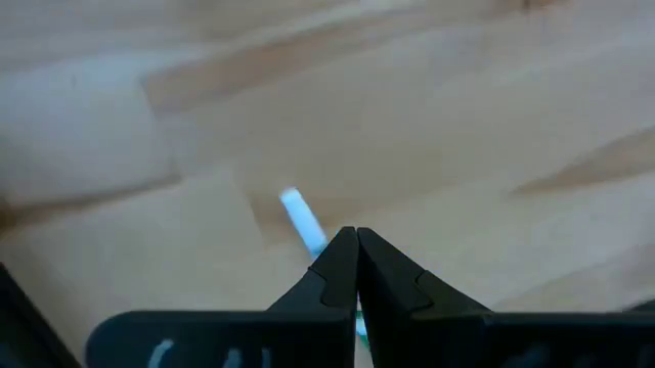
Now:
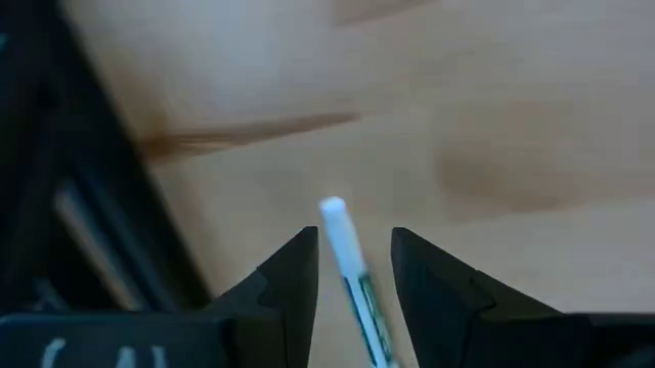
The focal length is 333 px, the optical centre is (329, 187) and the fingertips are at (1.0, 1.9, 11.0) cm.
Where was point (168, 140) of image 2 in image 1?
[11, 213]
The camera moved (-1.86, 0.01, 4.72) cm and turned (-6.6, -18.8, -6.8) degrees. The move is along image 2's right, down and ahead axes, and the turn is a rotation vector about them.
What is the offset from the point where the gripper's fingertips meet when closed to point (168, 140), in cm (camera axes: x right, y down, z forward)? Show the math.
Same point in image 1: (11, 213)
Lens distortion: small
With the camera's turn undone = (11, 213) rotated by (6.6, 18.8, 6.8) degrees = (175, 148)
Parallax in y = 148 − 140 = 8 px, too small to triangulate
Estimated depth ≈ 12.7 cm
Right of the camera = (x − centre x) × depth ÷ focal length = (168 − 329) × 12.7 ÷ 333 = -6.1 cm
Down from the camera = (y − centre y) × depth ÷ focal length = (140 − 187) × 12.7 ÷ 333 = -1.8 cm
Offset = (right, down, depth) − fingertips = (-6.1, -1.8, 12.7) − (1.0, 1.9, 11.0) = (-7.1, -3.7, 1.7) cm
Between the fingers? no
